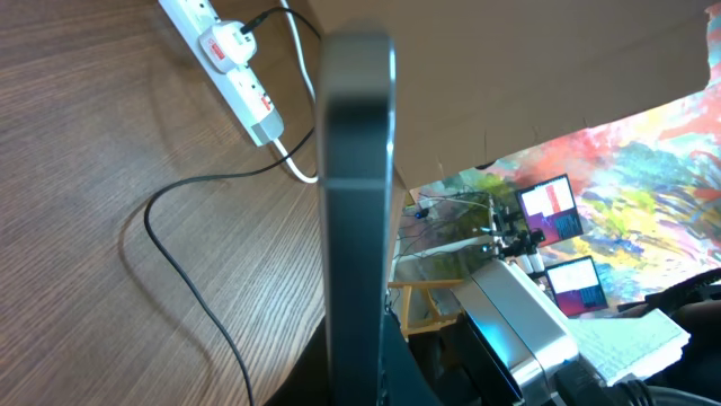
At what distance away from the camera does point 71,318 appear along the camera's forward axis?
10.23 inches

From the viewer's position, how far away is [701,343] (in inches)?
5.94

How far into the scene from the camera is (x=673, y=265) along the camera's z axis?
7.612 ft

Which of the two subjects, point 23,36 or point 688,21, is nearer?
point 23,36

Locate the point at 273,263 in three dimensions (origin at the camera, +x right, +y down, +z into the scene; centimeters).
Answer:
(-11.0, 7.4, 45.8)

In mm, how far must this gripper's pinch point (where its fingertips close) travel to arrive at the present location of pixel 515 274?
73

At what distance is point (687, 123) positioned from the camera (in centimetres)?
196.8

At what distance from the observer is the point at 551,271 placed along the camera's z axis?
2.383 meters

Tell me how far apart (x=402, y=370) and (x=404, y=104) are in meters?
0.828

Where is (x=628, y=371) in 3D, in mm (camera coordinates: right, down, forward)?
(84, 53, 114)

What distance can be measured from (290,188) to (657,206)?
2.531m

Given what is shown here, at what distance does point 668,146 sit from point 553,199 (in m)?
0.651

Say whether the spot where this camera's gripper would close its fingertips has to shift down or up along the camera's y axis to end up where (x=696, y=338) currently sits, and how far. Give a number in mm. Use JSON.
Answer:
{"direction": "down", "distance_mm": 23}

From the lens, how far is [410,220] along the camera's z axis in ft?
8.664

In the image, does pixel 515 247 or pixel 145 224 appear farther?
pixel 515 247

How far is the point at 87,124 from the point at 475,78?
69.8 cm

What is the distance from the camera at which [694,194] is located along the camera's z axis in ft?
6.936

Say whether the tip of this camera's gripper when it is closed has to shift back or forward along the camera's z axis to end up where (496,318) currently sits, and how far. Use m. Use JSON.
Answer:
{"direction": "forward", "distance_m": 0.036}

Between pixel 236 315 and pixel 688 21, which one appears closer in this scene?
pixel 236 315

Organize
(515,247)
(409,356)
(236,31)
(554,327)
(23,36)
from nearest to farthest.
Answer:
(409,356) < (554,327) < (23,36) < (236,31) < (515,247)

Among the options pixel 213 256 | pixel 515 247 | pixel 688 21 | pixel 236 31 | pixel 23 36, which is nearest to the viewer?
pixel 23 36

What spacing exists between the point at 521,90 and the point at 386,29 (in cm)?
31.0

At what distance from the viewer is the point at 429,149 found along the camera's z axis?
0.900 meters

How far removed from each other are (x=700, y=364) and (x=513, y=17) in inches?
27.86

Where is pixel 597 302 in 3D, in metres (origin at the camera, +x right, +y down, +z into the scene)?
(1.553, 0.645, 2.374)

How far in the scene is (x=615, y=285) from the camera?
8.158 feet

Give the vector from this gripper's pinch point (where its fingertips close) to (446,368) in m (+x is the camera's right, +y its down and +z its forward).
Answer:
(0.043, 0.047, 0.084)
